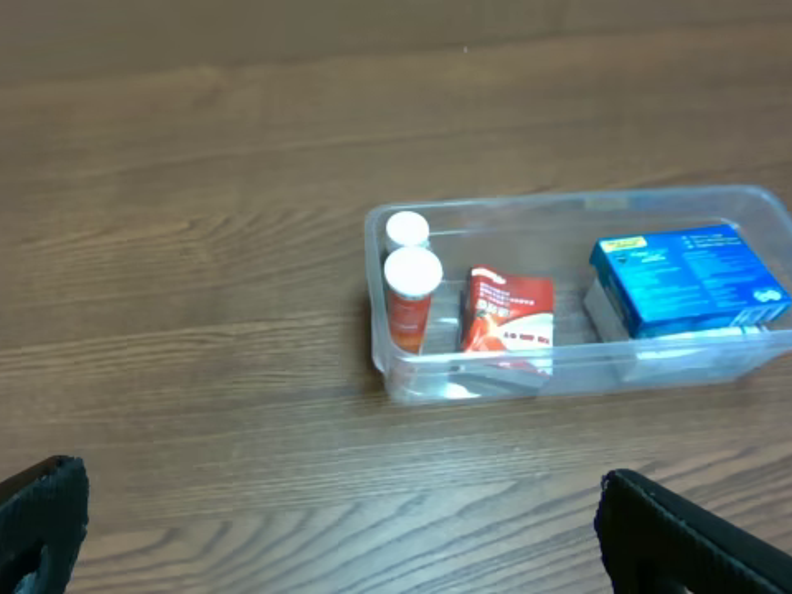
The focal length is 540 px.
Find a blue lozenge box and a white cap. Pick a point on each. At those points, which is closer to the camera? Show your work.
Blue lozenge box: pixel (688, 281), depth ≈ 40.0 cm
White cap: pixel (413, 273), depth ≈ 32.1 cm
Depths: 32.1 < 40.0
Answer: white cap
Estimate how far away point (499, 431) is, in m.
0.41
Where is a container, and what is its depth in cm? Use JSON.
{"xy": [527, 233], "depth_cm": 43.5}
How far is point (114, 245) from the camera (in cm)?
51.0
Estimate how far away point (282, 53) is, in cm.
65.8
